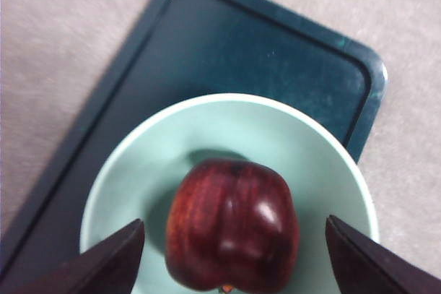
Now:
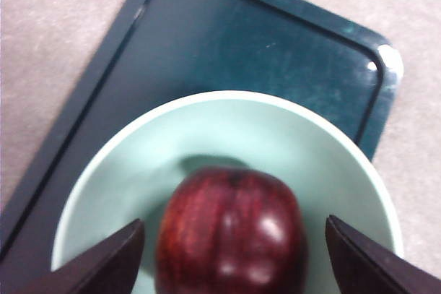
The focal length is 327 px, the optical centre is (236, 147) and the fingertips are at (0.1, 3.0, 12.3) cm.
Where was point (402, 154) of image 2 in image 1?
[386, 154]
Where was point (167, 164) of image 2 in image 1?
[177, 155]
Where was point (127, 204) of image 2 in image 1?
[142, 189]
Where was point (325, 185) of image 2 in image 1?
[314, 177]
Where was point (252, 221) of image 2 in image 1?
[250, 203]
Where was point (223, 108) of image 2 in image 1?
[227, 108]
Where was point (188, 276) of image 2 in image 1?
[195, 247]
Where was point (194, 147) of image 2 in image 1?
[200, 141]
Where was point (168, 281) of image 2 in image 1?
[178, 253]
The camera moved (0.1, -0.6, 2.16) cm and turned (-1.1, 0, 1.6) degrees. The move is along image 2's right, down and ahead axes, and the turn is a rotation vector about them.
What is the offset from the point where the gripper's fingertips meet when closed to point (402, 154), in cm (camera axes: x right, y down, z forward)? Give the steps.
Same point in image 1: (386, 154)
Lens distortion: small
Without the rotation = (386, 154) rotated by (1.1, 0, -1.6) degrees = (386, 144)
Disparity in x = 386 − 402 = -16 px
Pixels from centre = 386 − 236 = 150 px
Depth = (focal length × move right − pixels from centre × move ahead) ÷ disparity = (327 × 0.1 − 150 × 2.16) ÷ (-16) = (32.7 − 324) ÷ (-16) = -291.3 ÷ (-16) = 18.2 cm
Right of the camera = (x − centre x) × depth ÷ focal length = (402 − 236) × 18.2 ÷ 327 = 9.2 cm
Down from the camera = (y − centre y) × depth ÷ focal length = (154 − 147) × 18.2 ÷ 327 = 0.4 cm
From the fingertips = (right, down, depth) − fingertips = (9.2, 0.4, 18.2) − (0.1, 3.0, 12.3) = (9.1, -2.6, 5.9) cm
Between the fingers? no
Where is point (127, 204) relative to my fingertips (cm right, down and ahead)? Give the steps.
Same point in image 1: (142, 189)
Lens distortion: small
Without the rotation = (142, 189) rotated by (1.1, 0, -1.6) degrees = (143, 185)
Disparity in y = 185 − 204 = -19 px
Pixels from centre = 185 − 147 = 38 px
Depth = (focal length × move down − pixels from centre × move ahead) ÷ disparity = (327 × (-0.6) − 38 × 2.16) ÷ (-19) = (-196.2 − 82.08) ÷ (-19) = -278.28 ÷ (-19) = 14.6 cm
Right of the camera = (x − centre x) × depth ÷ focal length = (127 − 236) × 14.6 ÷ 327 = -4.9 cm
Down from the camera = (y − centre y) × depth ÷ focal length = (204 − 147) × 14.6 ÷ 327 = 2.5 cm
From the fingertips = (right, down, depth) − fingertips = (-4.9, 2.5, 14.6) − (0.1, 3.0, 12.3) = (-5.0, -0.5, 2.3) cm
Between the fingers? no
